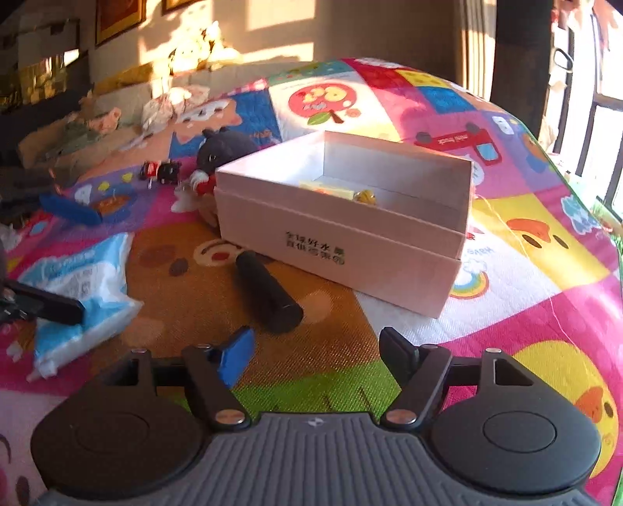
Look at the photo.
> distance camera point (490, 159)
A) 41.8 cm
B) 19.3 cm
A
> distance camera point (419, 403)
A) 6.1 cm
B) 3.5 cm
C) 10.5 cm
A
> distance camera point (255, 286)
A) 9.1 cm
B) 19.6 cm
B
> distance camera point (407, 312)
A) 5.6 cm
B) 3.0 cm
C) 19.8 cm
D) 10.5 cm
C
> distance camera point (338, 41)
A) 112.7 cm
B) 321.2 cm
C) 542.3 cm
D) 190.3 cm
A
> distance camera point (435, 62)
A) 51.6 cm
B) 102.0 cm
B
